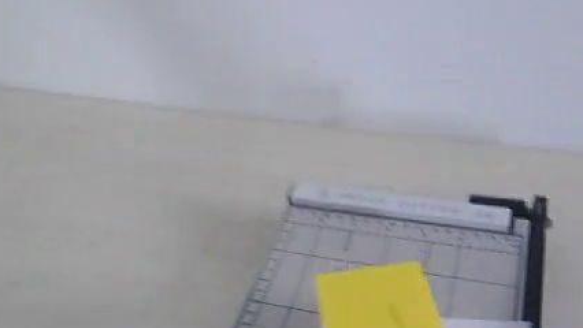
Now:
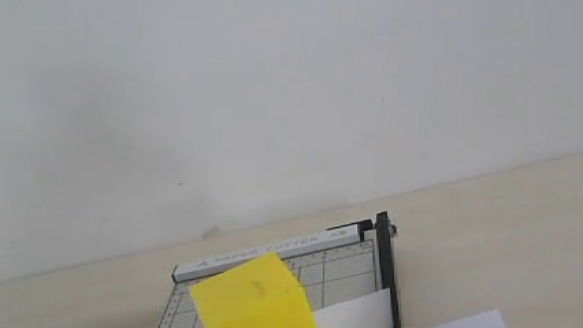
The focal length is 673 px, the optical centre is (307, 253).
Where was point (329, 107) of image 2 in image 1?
[522, 35]
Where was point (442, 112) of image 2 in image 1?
out of view
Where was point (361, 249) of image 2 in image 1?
[507, 245]
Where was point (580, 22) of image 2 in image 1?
out of view
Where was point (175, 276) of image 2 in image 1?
[292, 198]
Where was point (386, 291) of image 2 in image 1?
[527, 327]
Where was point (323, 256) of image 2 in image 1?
[460, 237]
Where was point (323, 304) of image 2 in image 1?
[450, 310]
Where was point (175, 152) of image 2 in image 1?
[326, 31]
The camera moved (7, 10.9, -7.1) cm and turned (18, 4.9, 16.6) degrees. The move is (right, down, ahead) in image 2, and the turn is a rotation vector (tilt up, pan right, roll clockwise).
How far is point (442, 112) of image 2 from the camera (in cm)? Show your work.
In image 1: out of view, so can't triangulate
Depth ≈ 64.5 cm
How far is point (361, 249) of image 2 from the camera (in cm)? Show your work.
In image 1: (507, 245)
Lens distortion: small
Corrected for the turn = (507, 245) rotated by (-18, -4.9, -16.6) degrees = (472, 407)
Shift in y = 407 - 249 = 158 px
Pixels from centre = 407 - 253 = 154 px
Depth = (focal length * move down - pixels from centre * move ahead) / shift = (673 * 10.9 - 154 * (-7.1)) / 158 = (7335.7 - (-1093.4)) / 158 = 8429.1 / 158 = 53.3 cm
